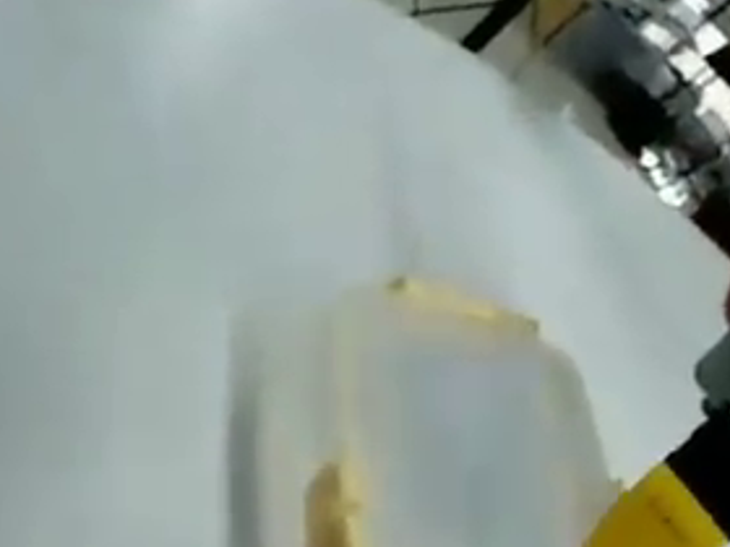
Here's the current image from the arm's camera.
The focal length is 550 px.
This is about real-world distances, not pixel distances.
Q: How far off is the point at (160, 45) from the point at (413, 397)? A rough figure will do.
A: 9 inches
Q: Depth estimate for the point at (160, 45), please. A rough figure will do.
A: 11 inches
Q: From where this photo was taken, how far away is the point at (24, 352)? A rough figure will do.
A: 6 inches
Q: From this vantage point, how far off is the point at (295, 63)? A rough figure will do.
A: 14 inches
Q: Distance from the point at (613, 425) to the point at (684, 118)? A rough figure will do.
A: 206 inches
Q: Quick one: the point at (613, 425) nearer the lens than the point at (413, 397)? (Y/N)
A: N
